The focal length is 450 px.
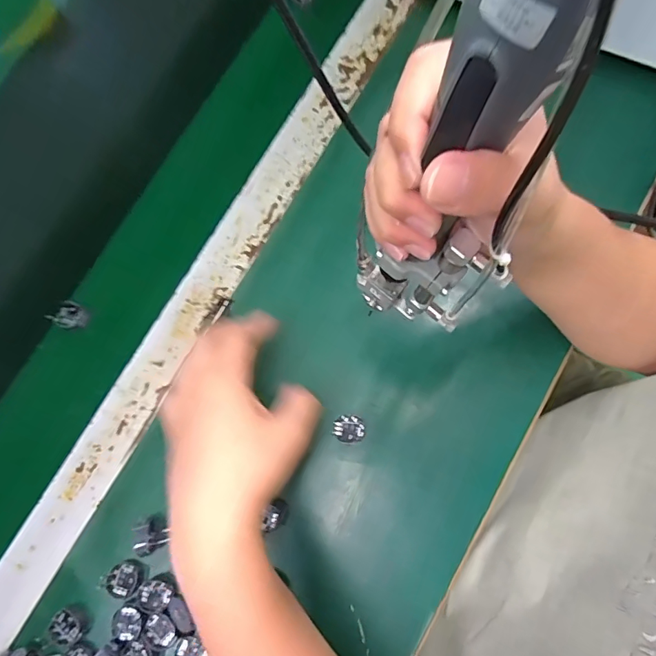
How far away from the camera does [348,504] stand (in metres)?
0.38

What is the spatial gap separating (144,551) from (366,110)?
1.699 feet

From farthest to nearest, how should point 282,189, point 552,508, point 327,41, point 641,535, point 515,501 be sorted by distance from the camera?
1. point 327,41
2. point 282,189
3. point 515,501
4. point 552,508
5. point 641,535

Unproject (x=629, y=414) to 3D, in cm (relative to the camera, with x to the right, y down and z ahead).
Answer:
(23.8, 6.9, 34.1)

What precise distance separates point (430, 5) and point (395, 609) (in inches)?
23.01

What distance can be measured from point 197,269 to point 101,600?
0.30 metres

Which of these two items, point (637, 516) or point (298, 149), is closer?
point (637, 516)

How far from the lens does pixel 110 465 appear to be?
406 millimetres

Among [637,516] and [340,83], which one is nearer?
[637,516]

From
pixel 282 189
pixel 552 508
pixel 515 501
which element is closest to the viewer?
pixel 552 508

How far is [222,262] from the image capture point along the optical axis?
453 millimetres

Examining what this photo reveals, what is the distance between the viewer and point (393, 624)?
0.35m

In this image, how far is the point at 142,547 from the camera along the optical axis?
14.30 inches

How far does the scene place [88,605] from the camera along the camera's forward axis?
36.8cm

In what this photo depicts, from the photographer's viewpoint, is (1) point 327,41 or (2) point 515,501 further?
(1) point 327,41

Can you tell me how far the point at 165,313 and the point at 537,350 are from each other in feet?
1.14

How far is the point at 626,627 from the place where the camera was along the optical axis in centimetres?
23.7

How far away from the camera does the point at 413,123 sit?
18.2 centimetres

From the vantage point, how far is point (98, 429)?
41.7cm

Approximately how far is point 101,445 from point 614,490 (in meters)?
0.43

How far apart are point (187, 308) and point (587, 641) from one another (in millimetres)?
405

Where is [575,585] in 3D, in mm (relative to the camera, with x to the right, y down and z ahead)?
(173, 181, 293)

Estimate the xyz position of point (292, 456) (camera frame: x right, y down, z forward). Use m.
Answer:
(-0.023, 0.086, 0.294)
